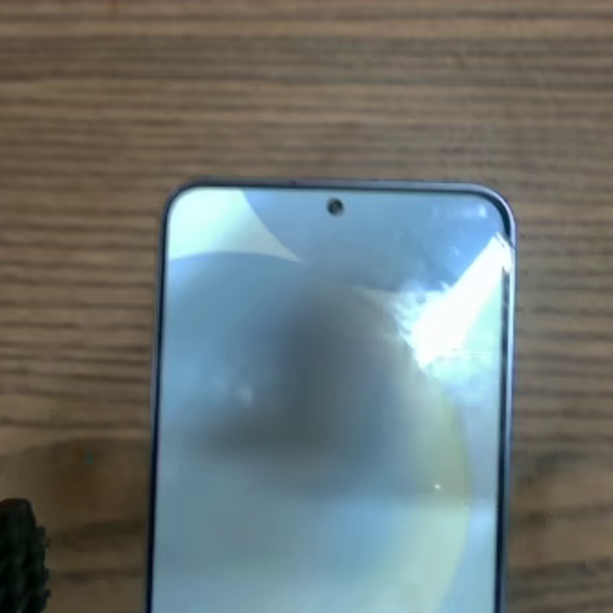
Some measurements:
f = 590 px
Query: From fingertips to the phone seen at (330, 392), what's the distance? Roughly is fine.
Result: I estimate 3 cm.
